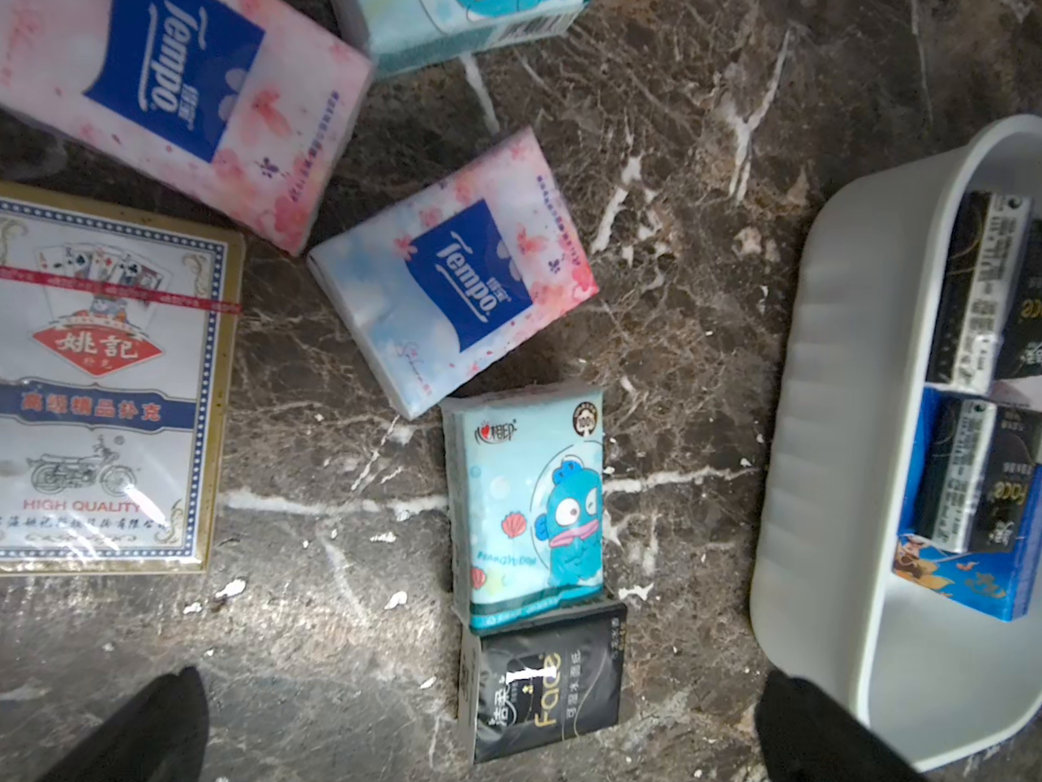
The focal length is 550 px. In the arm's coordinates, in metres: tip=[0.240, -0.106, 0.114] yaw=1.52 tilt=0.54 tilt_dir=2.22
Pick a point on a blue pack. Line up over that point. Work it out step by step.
Blue pack: pixel (521, 440)
Where the gripper would land: (369, 514)
Gap right in the image ≈ 0.042 m
Gap up in the image ≈ 0.027 m
Image right, in the arm's axes = (cos(yaw), sin(yaw)) = (cos(1.52), sin(1.52)) = (0.051, 0.999)
Image up, in the arm's axes = (-sin(yaw), cos(yaw)) = (-0.999, 0.051)
Move = gap right × image right + gap up × image up = 0.042 × (0.051, 0.999) + 0.027 × (-0.999, 0.051) = (-0.025, 0.043) m
Target = tip + move = (0.240, -0.106) + (-0.025, 0.043) = (0.215, -0.063) m
Distance to move = √((-0.025)² + 0.043²) = 0.050 m
Lined up to begin with (within 0.02 m)? 0.050 ≥ 0.02, so no
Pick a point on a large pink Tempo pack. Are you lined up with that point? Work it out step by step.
Large pink Tempo pack: pixel (126, 40)
Where the gripper would land: (369, 514)
Gap right in the image ≈ -0.056 m
Gap up in the image ≈ 0.119 m
Image right, in the arm's axes = (cos(yaw), sin(yaw)) = (cos(1.52), sin(1.52)) = (0.051, 0.999)
Image up, in the arm's axes = (-sin(yaw), cos(yaw)) = (-0.999, 0.051)
Move = gap right × image right + gap up × image up = -0.056 × (0.051, 0.999) + 0.119 × (-0.999, 0.051) = (-0.122, -0.050) m
Target = tip + move = (0.240, -0.106) + (-0.122, -0.050) = (0.118, -0.156) m
Distance to move = √((-0.122)² + (-0.050)²) = 0.132 m
Lined up (within 0.02 m)? 0.132 ≥ 0.02, so no
